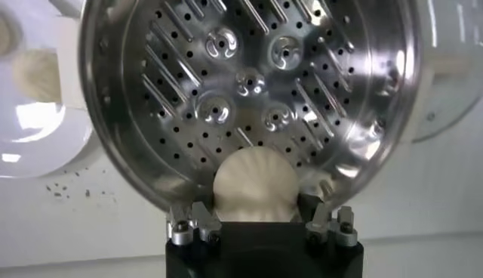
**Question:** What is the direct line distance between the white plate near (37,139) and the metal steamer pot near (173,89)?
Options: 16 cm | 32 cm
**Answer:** 32 cm

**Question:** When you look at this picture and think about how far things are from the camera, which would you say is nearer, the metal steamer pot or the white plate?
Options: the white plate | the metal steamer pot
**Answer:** the metal steamer pot

